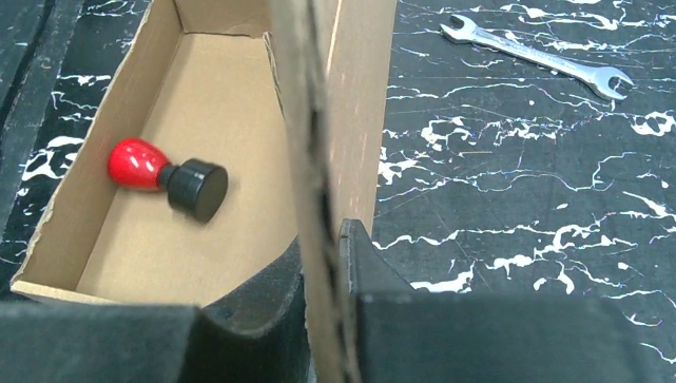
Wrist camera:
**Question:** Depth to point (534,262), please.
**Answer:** 32.9 centimetres

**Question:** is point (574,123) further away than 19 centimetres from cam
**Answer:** yes

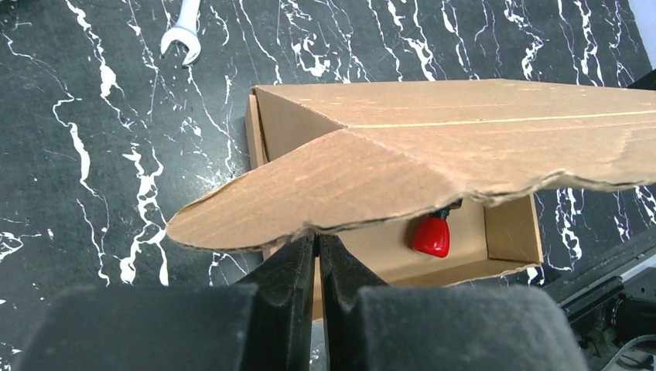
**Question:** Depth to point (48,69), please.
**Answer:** 27.2 centimetres

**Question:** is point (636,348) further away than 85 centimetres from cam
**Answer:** no

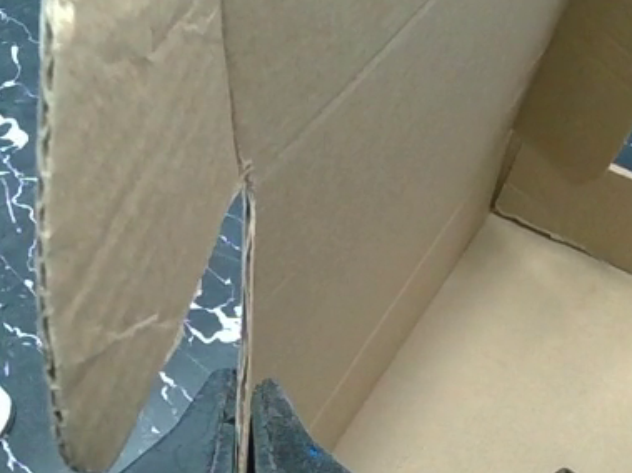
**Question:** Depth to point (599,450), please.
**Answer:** 34.6 centimetres

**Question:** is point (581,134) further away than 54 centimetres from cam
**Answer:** no

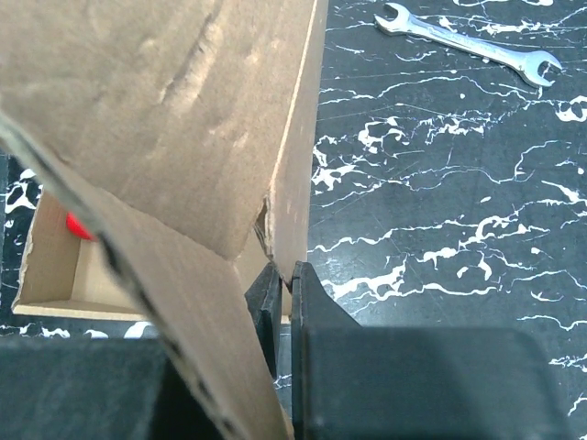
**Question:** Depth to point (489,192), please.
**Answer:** 34.3 centimetres

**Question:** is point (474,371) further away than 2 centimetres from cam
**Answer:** yes

